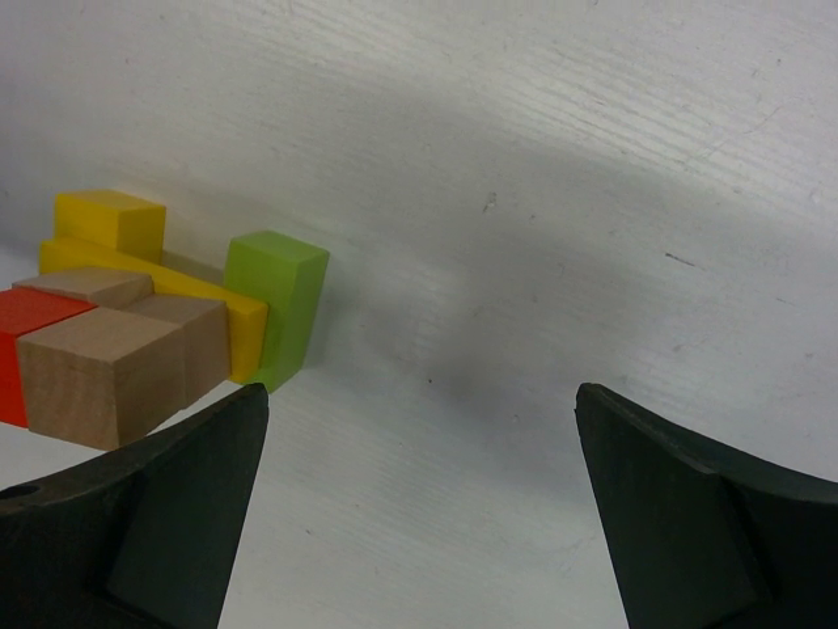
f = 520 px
Input: Is the yellow block at (126, 223) sitting left or right of the green block at (271, 267) in the photo?
Output: Left.
Input: Horizontally in the photo, is the path from the red-orange block at (28, 311) to the green block at (271, 267) to the right or to the left?
Output: Right.
Input: Moving 10 cm along the pointing direction, do the gripper's fingertips overshoot the yellow block at (126, 223)?
Output: Yes.
